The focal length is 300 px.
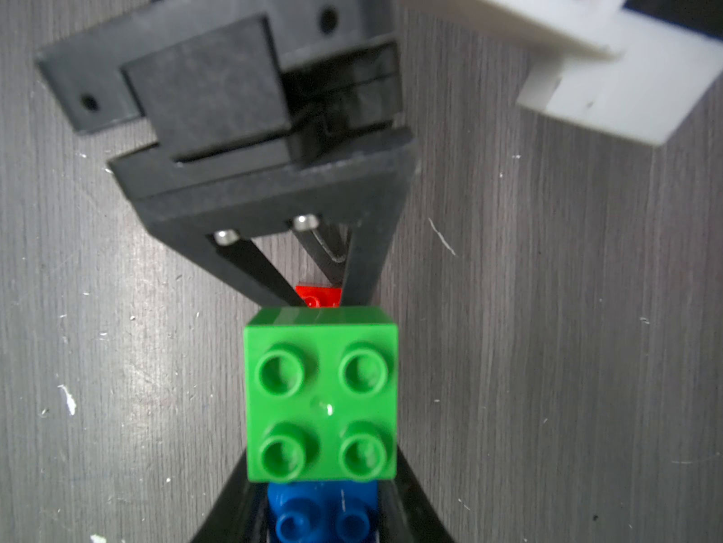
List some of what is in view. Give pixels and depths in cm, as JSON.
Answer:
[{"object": "green brick", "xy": [319, 392], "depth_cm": 6.6}, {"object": "blue bar", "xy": [321, 512], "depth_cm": 7.9}]

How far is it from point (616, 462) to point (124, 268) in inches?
11.32

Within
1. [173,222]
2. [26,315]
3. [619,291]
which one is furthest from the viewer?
[619,291]

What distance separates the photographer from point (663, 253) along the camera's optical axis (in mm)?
183

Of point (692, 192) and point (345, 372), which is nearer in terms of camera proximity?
point (345, 372)

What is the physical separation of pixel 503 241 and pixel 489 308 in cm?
3.4

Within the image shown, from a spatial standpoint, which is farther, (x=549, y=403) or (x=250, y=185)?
(x=549, y=403)

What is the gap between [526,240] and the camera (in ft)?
0.565

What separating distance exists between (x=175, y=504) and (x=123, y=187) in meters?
0.169

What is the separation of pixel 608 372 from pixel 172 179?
0.741 ft

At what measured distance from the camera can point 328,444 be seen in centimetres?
6.6

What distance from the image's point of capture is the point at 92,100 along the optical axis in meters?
0.056

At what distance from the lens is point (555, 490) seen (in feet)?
0.596

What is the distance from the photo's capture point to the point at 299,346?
65 millimetres

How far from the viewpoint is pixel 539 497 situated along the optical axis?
180mm

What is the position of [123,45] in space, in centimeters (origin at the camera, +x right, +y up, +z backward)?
(-4.2, 3.7, -5.0)

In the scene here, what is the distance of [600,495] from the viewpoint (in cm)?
18.6

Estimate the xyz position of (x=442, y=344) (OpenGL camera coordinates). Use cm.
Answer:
(4.3, -3.7, -17.0)
